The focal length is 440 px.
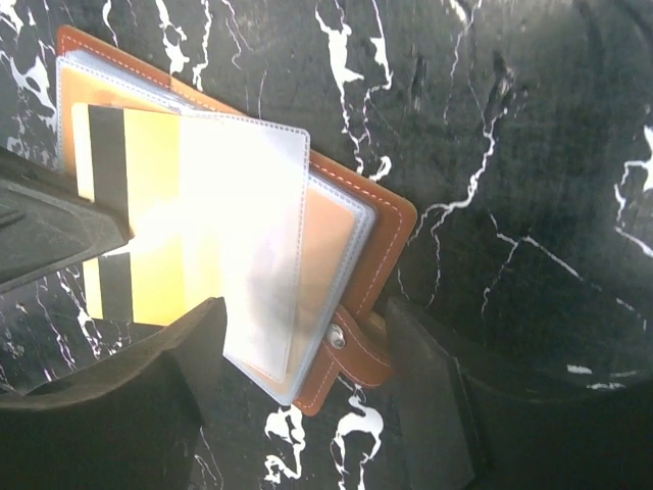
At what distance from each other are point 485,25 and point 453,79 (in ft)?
0.047

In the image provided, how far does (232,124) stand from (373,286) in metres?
0.072

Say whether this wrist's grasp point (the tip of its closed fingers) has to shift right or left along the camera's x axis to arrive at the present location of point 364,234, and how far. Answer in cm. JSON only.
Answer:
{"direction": "right", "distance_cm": 2.5}

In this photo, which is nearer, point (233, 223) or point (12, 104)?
point (233, 223)

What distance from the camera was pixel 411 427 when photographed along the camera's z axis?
11.9cm

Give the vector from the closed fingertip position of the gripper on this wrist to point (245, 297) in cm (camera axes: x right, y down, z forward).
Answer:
(-1.8, 0.1, 1.8)

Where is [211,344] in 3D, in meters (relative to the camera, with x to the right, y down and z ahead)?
(-0.035, 0.030, 0.132)

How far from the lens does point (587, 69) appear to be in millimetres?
104

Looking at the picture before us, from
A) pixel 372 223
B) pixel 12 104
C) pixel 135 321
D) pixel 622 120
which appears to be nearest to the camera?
pixel 622 120

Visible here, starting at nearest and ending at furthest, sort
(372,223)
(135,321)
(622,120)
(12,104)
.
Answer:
1. (622,120)
2. (372,223)
3. (135,321)
4. (12,104)

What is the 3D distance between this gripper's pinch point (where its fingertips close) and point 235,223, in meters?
0.034

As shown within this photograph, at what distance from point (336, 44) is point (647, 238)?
0.097 m

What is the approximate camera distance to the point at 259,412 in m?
0.213

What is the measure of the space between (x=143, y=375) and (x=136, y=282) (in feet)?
0.326

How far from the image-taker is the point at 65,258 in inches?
6.28

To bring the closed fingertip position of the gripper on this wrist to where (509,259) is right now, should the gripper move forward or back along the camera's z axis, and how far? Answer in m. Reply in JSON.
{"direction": "back", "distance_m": 0.019}

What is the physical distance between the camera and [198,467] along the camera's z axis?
0.865ft

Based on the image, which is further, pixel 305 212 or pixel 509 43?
pixel 305 212

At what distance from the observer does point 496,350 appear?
14.2 cm

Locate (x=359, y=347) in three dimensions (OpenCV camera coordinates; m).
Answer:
(0.011, 0.035, 0.151)

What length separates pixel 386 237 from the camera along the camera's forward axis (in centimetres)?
13.8

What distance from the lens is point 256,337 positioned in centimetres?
17.2

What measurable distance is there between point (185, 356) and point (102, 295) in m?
0.091

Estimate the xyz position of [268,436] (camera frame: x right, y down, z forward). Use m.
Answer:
(-0.029, 0.095, 0.218)

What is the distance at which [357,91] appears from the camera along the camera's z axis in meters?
0.132

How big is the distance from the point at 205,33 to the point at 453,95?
0.281ft

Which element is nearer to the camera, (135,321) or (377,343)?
(377,343)
